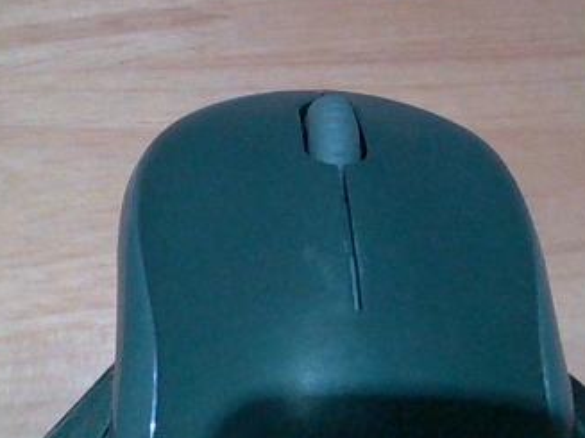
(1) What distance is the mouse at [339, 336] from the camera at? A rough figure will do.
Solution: 8 centimetres
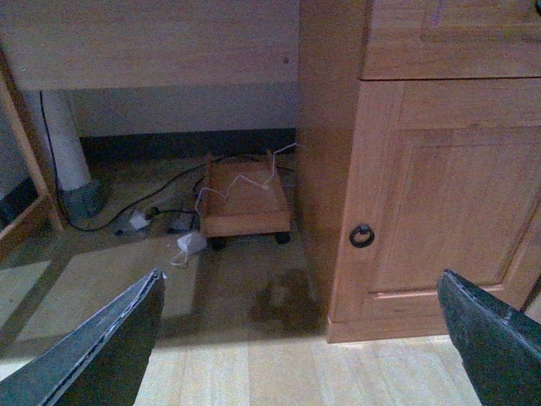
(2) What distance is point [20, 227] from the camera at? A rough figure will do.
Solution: 98 centimetres
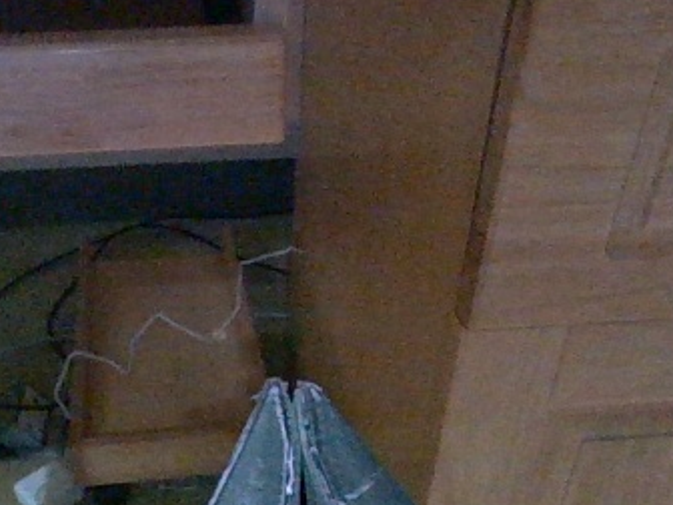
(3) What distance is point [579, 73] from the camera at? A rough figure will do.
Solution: 36 centimetres
